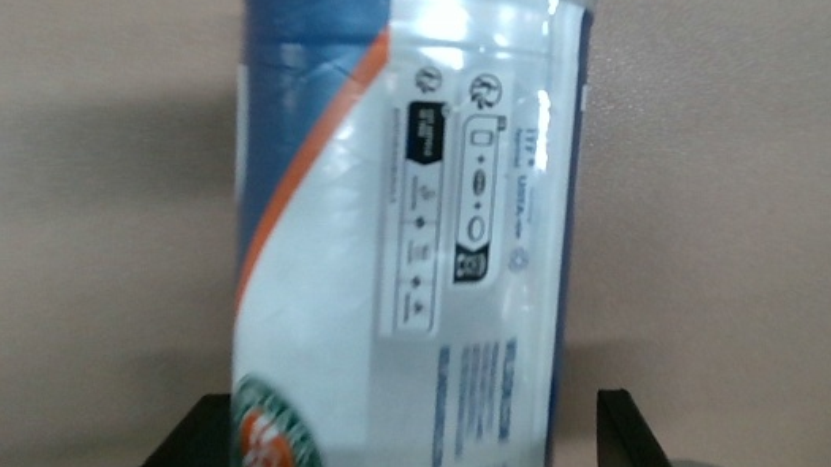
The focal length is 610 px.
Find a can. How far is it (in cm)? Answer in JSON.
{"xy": [413, 89], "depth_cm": 10.2}
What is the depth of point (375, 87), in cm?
10.1
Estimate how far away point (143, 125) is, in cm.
16.7
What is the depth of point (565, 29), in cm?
11.4
